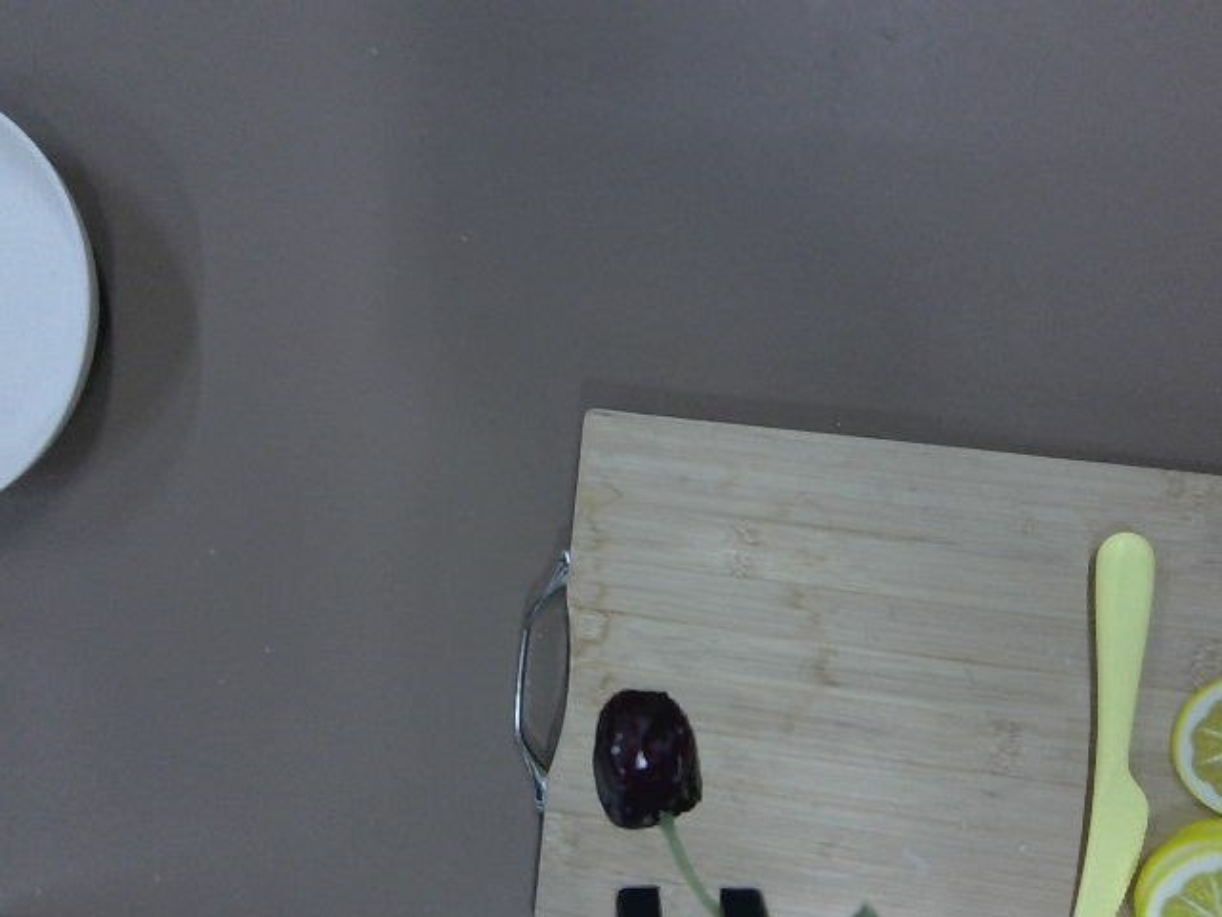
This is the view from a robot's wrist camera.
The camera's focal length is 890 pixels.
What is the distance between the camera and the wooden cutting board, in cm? 36.9 centimetres
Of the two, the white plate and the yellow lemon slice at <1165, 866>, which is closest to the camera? the yellow lemon slice
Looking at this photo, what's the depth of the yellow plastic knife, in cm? 35.5 centimetres
